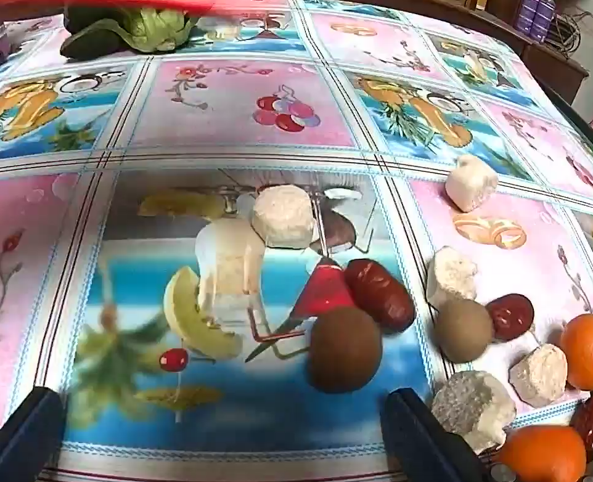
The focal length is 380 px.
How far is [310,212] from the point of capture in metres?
0.144

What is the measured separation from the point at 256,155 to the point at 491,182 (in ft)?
0.419

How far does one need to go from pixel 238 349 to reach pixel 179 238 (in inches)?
2.07

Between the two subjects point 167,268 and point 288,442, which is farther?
point 167,268

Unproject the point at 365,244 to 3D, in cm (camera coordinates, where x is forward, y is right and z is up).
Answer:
(15.8, 2.9, -0.1)

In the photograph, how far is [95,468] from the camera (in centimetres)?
8.2

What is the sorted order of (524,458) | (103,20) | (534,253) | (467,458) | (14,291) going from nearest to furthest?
(467,458) < (524,458) < (14,291) < (534,253) < (103,20)

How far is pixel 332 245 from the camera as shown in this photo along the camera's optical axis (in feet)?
0.507

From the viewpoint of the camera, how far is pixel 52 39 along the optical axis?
0.313 meters

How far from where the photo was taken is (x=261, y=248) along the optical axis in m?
0.147

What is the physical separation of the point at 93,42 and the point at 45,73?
0.159 ft

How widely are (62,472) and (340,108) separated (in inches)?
9.48

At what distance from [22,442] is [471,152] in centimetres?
27.4

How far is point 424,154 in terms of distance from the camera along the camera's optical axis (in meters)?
0.217

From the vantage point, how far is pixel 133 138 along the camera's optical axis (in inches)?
7.31

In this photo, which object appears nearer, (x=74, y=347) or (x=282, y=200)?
(x=74, y=347)

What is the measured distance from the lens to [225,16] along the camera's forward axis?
0.352 metres

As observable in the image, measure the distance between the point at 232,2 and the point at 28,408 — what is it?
17.66 inches

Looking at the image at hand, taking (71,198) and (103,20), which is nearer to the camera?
(71,198)

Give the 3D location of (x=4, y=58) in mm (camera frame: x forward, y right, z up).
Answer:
(273, -286, 206)

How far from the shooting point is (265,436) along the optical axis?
0.100 metres

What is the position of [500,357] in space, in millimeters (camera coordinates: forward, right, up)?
(132, 84, -43)

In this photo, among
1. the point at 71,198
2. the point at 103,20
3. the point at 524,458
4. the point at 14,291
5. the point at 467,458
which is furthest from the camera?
the point at 103,20
